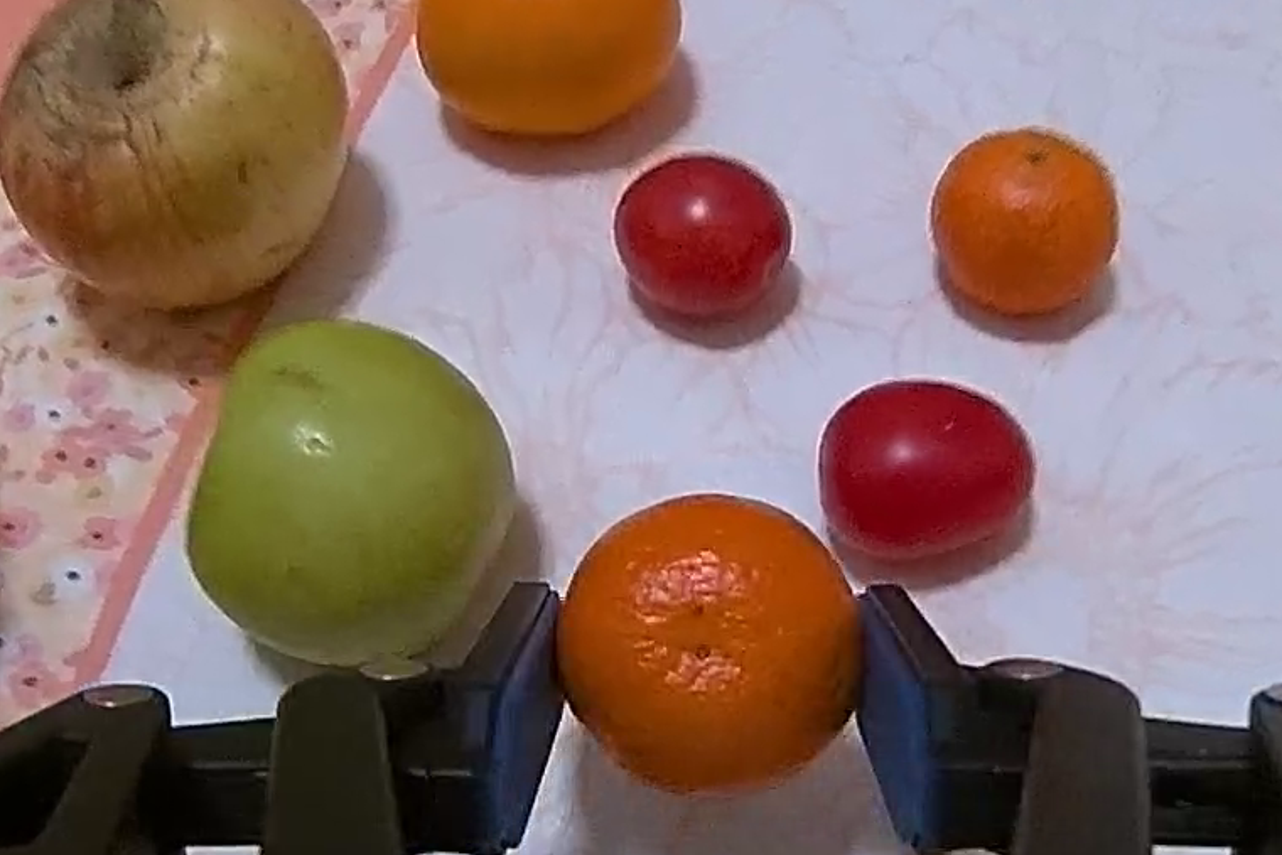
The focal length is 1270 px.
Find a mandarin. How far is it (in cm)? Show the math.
Pixel: (709, 641)
Endpoints: (557, 645), (861, 645)
Size in the image = 861 - 557 = 304 px
True size ≈ 3.1 cm
Distance = focal length * true size / size in the image = 1270 * 3.1 / 304 = 13.0 cm
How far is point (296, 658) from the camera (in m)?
0.181
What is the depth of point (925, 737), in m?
0.101
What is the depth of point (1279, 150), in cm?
26.5
